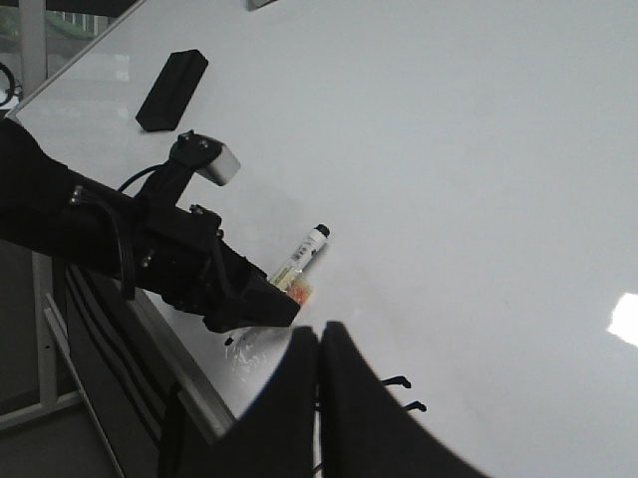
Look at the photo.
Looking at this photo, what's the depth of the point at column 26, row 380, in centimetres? Around 120.5 cm.
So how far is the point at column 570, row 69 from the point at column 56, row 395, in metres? Around 1.342 m.
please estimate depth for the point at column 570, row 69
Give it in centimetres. Around 43.7 cm.
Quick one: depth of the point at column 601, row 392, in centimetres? Around 30.3 cm.
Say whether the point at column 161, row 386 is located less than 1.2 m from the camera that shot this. Yes.
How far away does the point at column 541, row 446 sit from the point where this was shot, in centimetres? Around 30.1 cm.
